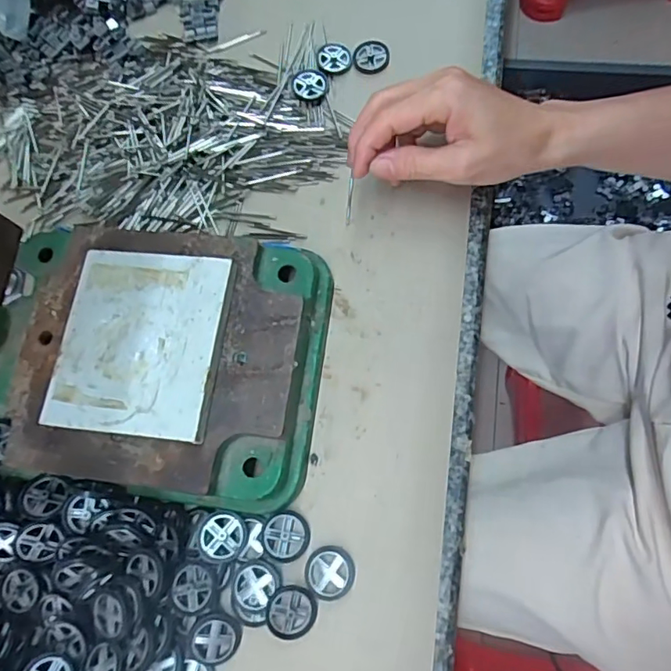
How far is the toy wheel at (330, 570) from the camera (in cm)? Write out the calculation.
Endpoints: (329, 545), (329, 601)
Actual size ≈ 3.2 cm
Size in the image = 601 - 545 = 56 px
Focal length ≈ 530 px
Distance = focal length · actual size / size in the image = 530 · 3.2 / 56 = 30.3 cm
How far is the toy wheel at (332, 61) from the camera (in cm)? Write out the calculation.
Endpoints: (316, 59), (352, 59)
Actual size ≈ 2.8 cm
Size in the image = 352 - 316 = 36 px
Distance = focal length · actual size / size in the image = 530 · 2.8 / 36 = 41.2 cm
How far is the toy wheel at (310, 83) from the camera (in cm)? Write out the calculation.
Endpoints: (291, 85), (328, 85)
Actual size ≈ 2.8 cm
Size in the image = 328 - 291 = 37 px
Distance = focal length · actual size / size in the image = 530 · 2.8 / 37 = 40.1 cm
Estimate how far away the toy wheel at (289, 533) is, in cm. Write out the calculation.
Endpoints: (286, 511), (286, 563)
Actual size ≈ 3.0 cm
Size in the image = 563 - 511 = 52 px
Distance = focal length · actual size / size in the image = 530 · 3.0 / 52 = 30.6 cm
